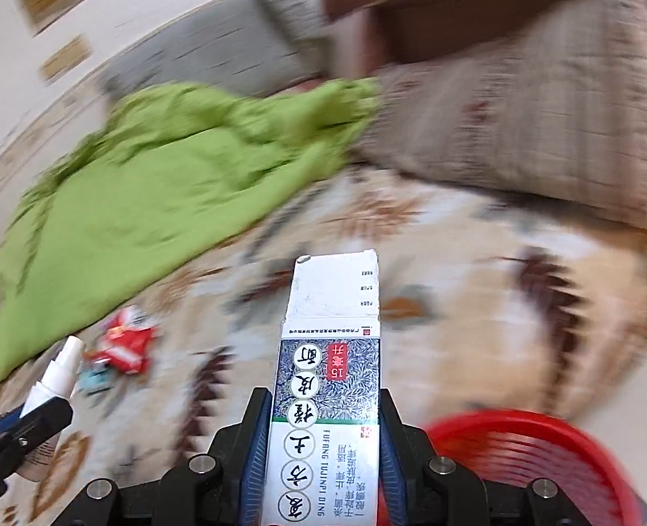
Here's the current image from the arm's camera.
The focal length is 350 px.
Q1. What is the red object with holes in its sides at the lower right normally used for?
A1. It is normally used for holding or carrying things.

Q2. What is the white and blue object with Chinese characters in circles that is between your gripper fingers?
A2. It is a small product box with Chinese writing on it.

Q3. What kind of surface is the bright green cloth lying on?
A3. A bed or couch with a patterned cover

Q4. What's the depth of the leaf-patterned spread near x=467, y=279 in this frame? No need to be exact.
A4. 320 millimeters

